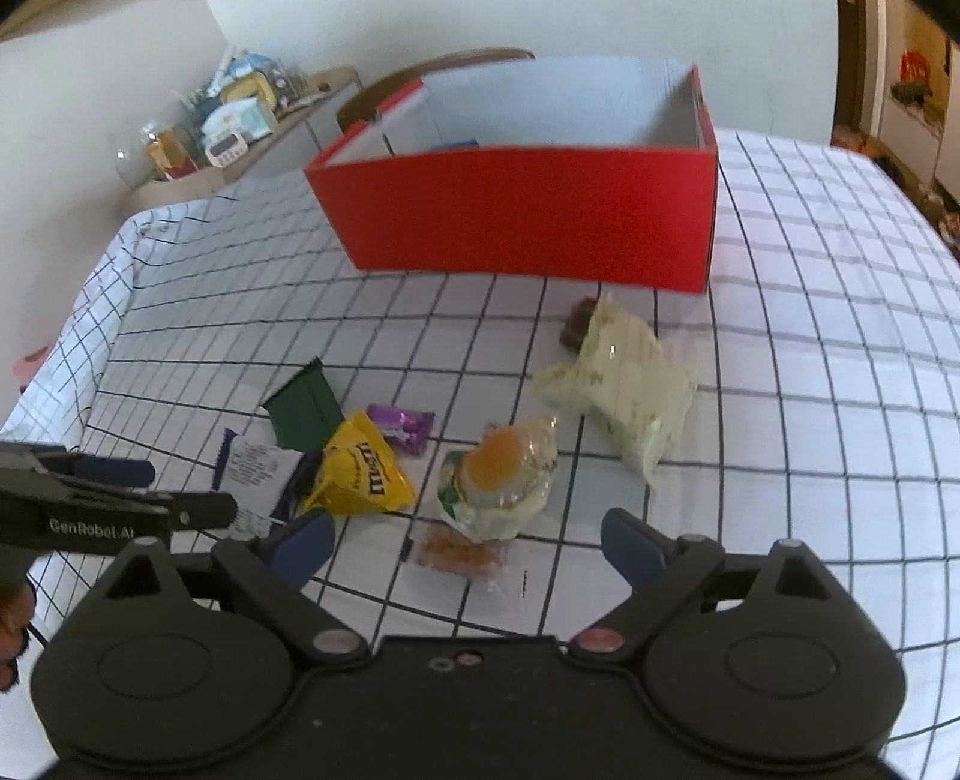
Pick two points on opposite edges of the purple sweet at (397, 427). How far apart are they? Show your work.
Actual span ≈ 2.1 cm
Edge pixels: (395, 446), (401, 409)
Span in the image = √((401 - 395)² + (446 - 409)²) = 37 px
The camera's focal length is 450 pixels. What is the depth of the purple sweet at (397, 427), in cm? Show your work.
Distance = focal length × actual span / span in the image = 450 × 2.1 / 37 = 25.5 cm
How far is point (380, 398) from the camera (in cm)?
27.9
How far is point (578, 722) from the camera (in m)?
0.042
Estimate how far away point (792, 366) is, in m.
0.215
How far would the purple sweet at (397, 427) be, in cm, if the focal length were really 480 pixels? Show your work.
Distance = focal length × actual span / span in the image = 480 × 2.1 / 37 = 27.2 cm
